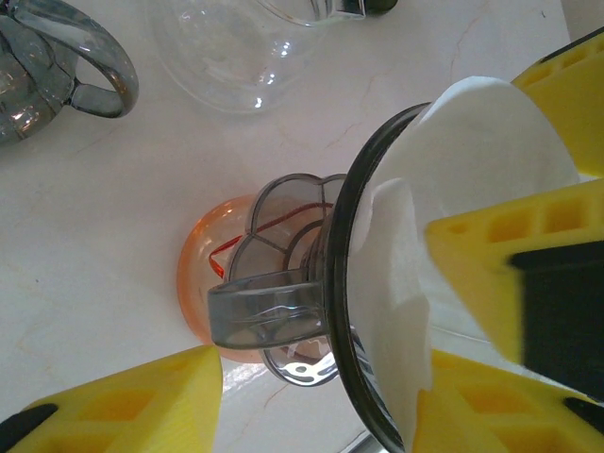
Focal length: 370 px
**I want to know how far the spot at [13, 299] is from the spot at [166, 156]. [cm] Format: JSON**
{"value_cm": 10.8}

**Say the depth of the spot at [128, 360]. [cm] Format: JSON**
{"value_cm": 20.5}

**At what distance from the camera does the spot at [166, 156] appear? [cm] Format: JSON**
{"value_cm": 22.5}

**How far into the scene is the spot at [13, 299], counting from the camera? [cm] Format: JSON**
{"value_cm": 18.1}

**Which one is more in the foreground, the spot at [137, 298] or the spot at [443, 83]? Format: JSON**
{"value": "spot at [137, 298]"}

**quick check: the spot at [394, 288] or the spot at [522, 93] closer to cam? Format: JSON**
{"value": "spot at [394, 288]"}

